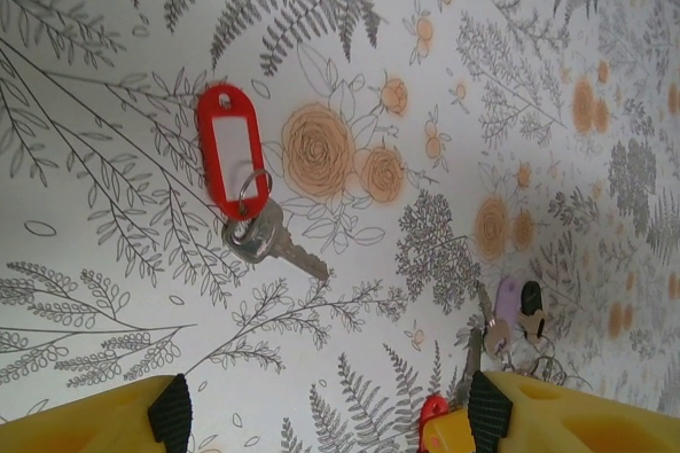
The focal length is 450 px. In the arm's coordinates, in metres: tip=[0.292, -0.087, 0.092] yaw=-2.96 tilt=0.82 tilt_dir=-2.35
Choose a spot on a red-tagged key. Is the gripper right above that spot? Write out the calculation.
Red-tagged key: at (233, 172)
Spot straight below the gripper: (178, 328)
Error right in the picture ≈ 0.020 m
Error up in the picture ≈ 0.054 m
Picture right, in the arm's axes = (cos(yaw), sin(yaw)) = (cos(-2.96), sin(-2.96)) = (-0.984, -0.181)
Picture up, in the arm's axes = (-sin(yaw), cos(yaw)) = (0.181, -0.984)
Move = error right * picture right + error up * picture up = 0.020 * (-0.984, -0.181) + 0.054 * (0.181, -0.984) = (-0.010, -0.057) m
Target = tip + move = (0.292, -0.087) + (-0.010, -0.057) = (0.282, -0.144) m
Distance to move = sqrt((-0.010)^2 + (-0.057)^2) = 0.058 m
Lined up (within 0.02 m)? 0.058 >= 0.02, so no
